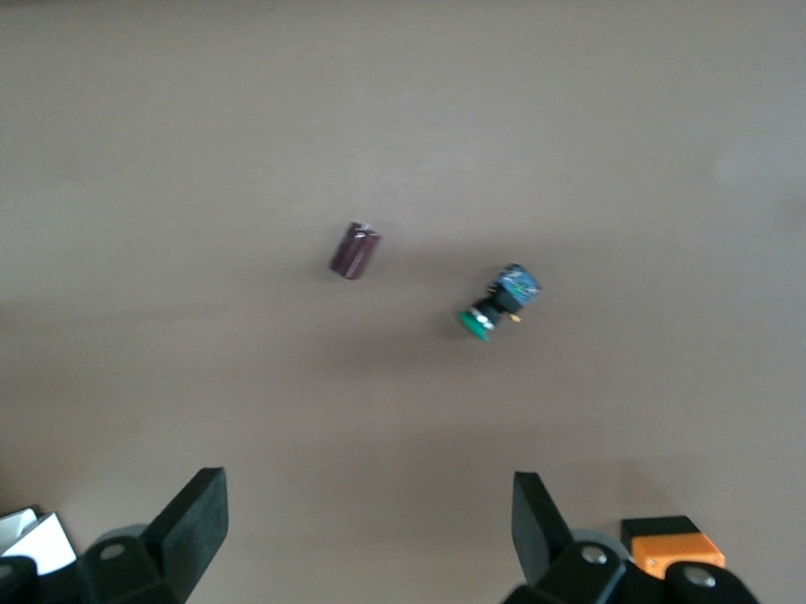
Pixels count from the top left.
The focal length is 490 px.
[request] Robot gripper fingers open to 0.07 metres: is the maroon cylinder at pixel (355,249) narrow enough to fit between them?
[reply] Yep
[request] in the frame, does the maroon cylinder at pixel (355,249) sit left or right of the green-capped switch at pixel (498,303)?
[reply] Left
